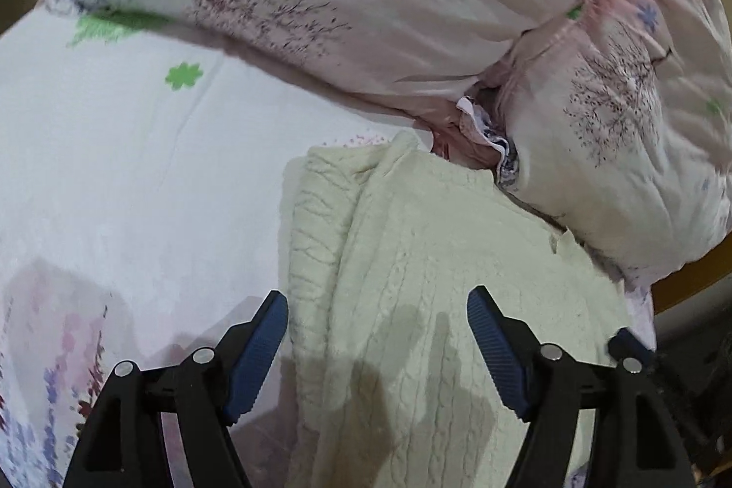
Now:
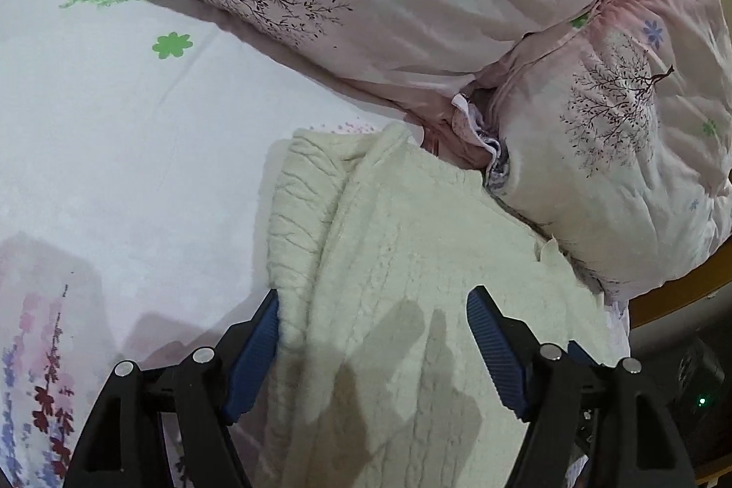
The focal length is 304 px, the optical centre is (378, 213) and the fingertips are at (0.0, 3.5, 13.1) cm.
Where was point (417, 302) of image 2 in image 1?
[433, 302]
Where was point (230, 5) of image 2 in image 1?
[234, 32]
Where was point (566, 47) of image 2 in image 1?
[564, 40]
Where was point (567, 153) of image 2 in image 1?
[573, 146]
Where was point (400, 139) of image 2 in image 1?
[410, 148]
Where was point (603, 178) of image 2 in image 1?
[612, 167]
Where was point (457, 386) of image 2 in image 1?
[476, 380]
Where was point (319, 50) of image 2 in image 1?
[324, 68]
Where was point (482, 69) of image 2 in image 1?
[484, 70]
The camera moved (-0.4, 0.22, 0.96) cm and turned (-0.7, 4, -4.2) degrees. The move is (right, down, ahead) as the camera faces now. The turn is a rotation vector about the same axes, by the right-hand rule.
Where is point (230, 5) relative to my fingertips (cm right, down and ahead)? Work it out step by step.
In image 1: (234, 32)
Lens distortion: too large to triangulate
Estimated depth ≈ 14.5 cm
Right of the camera ≈ -9.6 cm
Down from the camera ≈ -13.5 cm
From the fingertips = (right, down, depth) − fingertips = (-9.6, -13.5, 14.5) − (0.0, 3.5, 13.1) = (-9.6, -17.0, 1.4) cm
Would the fingertips close on that exact spot? no
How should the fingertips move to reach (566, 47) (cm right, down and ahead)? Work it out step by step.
In image 1: (564, 40)
Lens distortion: too large to triangulate
Estimated depth ≈ 19.1 cm
Right of the camera ≈ 16.0 cm
Down from the camera ≈ -14.1 cm
From the fingertips = (right, down, depth) − fingertips = (16.0, -14.1, 19.1) − (0.0, 3.5, 13.1) = (16.0, -17.6, 6.0) cm
Would the fingertips close on that exact spot? no
